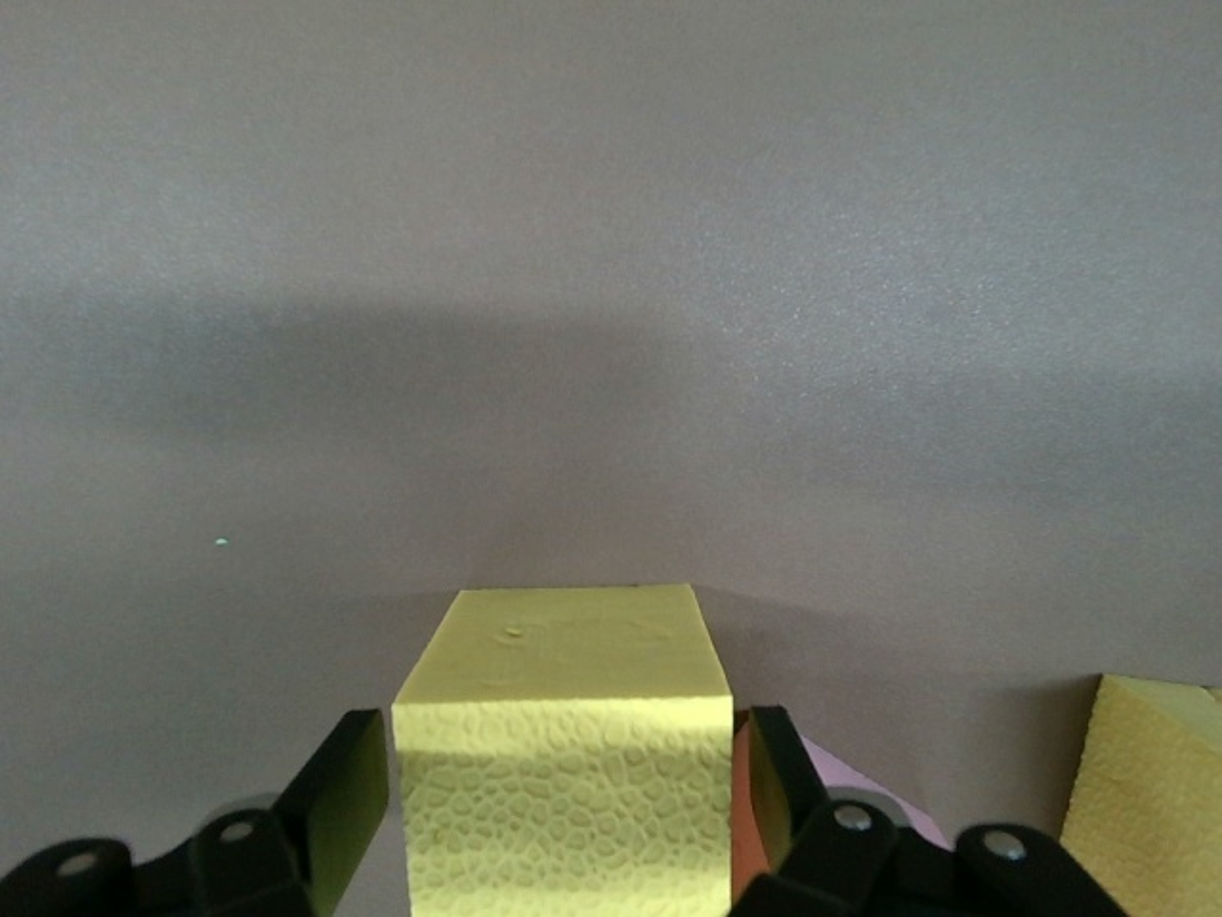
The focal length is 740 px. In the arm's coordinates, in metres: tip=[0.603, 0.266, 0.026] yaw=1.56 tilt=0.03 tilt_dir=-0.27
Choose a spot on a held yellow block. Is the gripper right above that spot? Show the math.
Held yellow block: pixel (564, 738)
Going straight down, the gripper lands at: (567, 730)
Offset right in the image ≈ 0.002 m
Offset up in the image ≈ 0.017 m
Image right, in the arm's axes = (cos(yaw), sin(yaw)) = (cos(1.56), sin(1.56)) = (0.011, 1.000)
Image up, in the arm's axes = (-sin(yaw), cos(yaw)) = (-1.000, 0.011)
Move = offset right · image right + offset up · image up = 0.002 · (0.011, 1.000) + 0.017 · (-1.000, 0.011) = (-0.017, 0.002) m
Target = tip + move = (0.603, 0.266) + (-0.017, 0.002) = (0.586, 0.268) m
Length of the move = √((-0.017)² + 0.002²) = 0.017 m
Lined up (within 0.02 m)? 0.017 < 0.02, so yes
